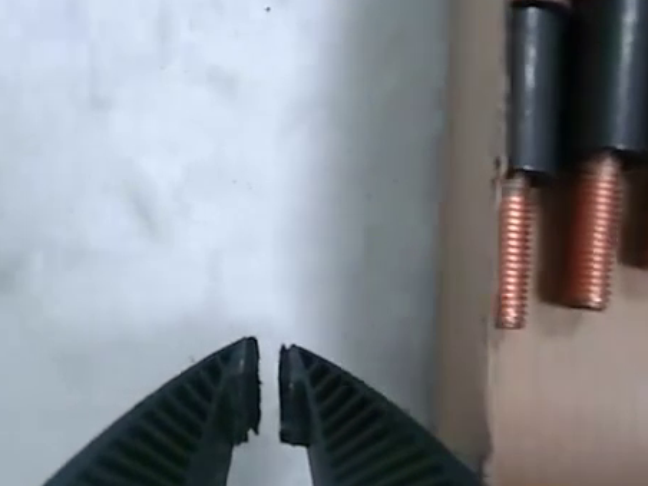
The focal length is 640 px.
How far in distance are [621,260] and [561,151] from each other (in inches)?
1.43

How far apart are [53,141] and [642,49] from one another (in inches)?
6.45

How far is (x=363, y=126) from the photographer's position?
192 mm

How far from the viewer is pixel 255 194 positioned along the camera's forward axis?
0.627ft

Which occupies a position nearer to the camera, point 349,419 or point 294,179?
point 349,419

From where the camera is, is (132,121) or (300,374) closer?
(300,374)

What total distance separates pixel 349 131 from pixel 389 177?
0.018 metres

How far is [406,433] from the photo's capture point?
0.105 meters

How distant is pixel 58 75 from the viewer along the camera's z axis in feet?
0.642

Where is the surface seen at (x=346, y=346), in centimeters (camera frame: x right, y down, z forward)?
(0.6, 3.0, 18.6)

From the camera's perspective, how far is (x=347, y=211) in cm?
19.0

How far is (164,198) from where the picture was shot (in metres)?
0.192

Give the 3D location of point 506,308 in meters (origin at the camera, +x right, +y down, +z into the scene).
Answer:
(0.048, 0.017, 0.171)

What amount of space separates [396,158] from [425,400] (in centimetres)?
7.1

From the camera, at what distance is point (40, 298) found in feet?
0.622

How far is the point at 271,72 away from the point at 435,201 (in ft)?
0.202

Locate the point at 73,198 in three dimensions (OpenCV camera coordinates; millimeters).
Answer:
(-75, -13, 192)

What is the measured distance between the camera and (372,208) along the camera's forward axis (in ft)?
0.623

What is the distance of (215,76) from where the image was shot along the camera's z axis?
194mm

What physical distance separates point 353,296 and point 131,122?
0.276 ft
